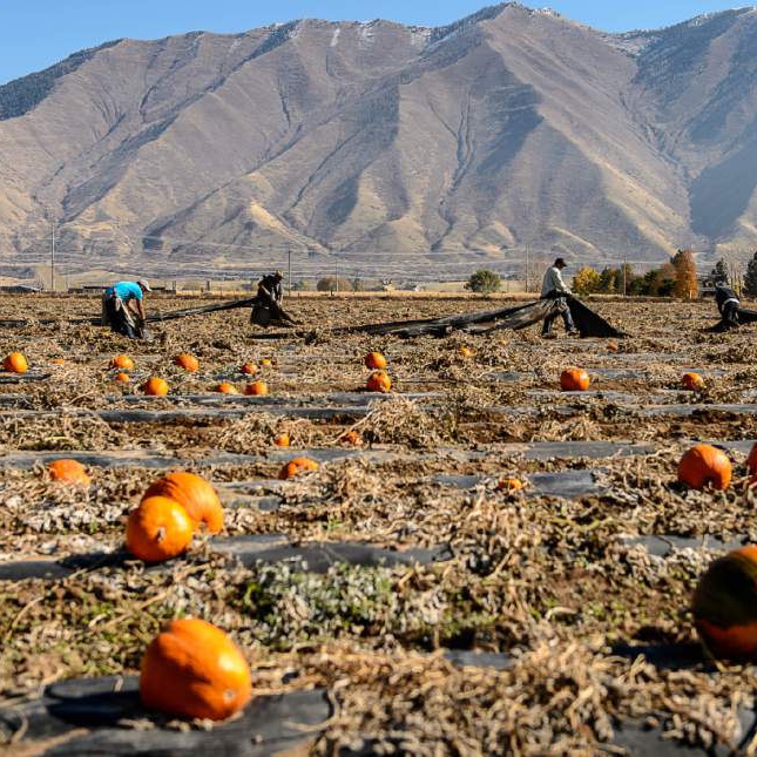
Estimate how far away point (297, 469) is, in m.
6.96
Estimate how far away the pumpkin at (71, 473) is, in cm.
639.1
